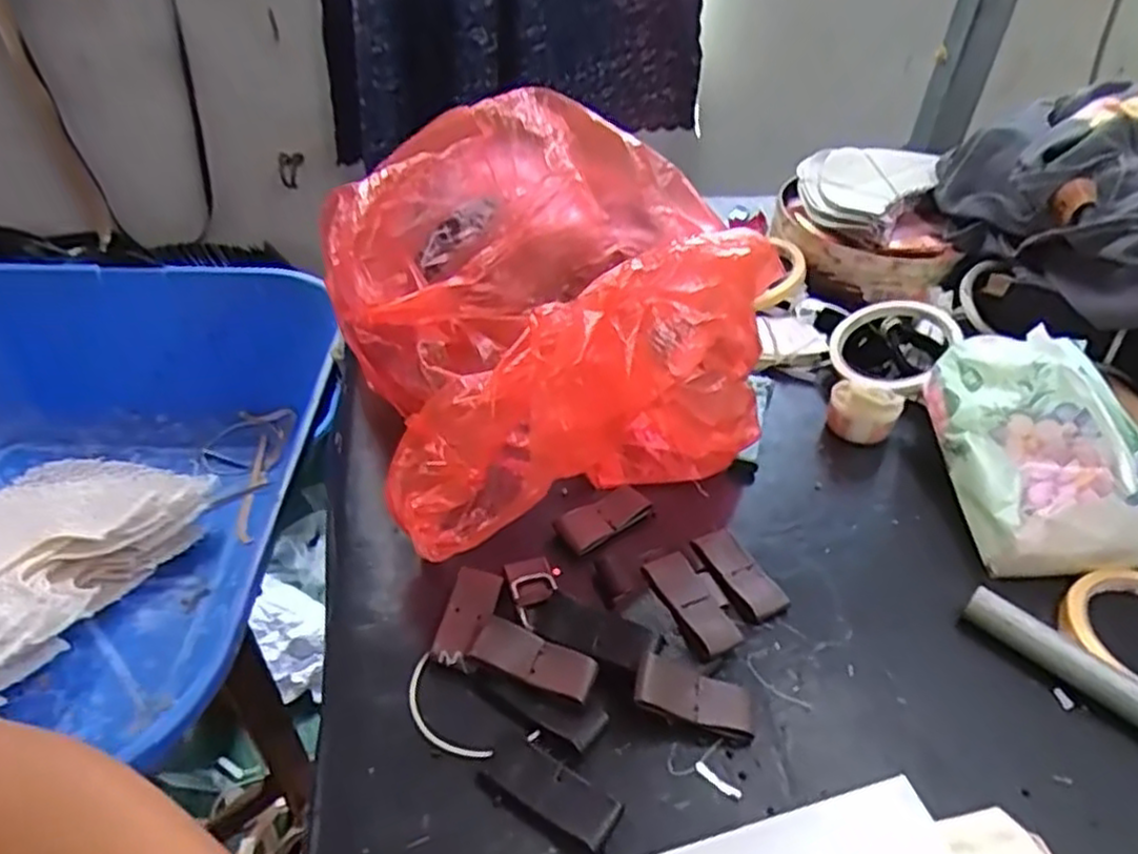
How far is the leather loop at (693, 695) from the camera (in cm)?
38.2
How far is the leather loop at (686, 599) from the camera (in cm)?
42.4
